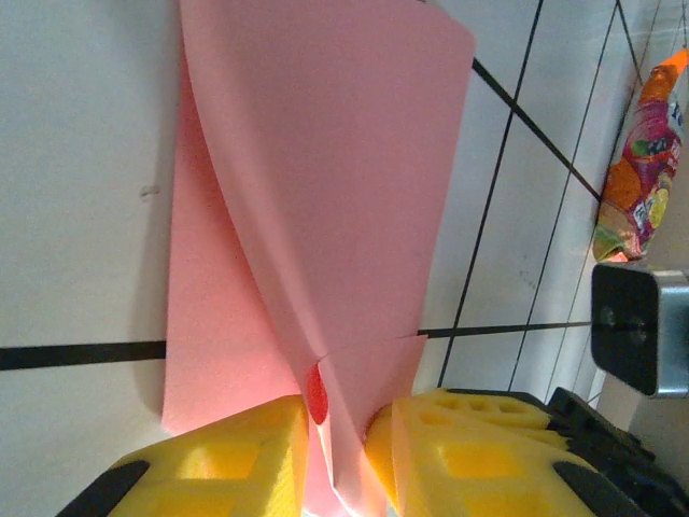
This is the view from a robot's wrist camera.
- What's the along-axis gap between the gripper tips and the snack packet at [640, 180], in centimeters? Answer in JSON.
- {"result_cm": 23.1}
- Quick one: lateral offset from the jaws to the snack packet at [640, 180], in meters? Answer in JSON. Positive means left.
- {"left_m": -0.212}
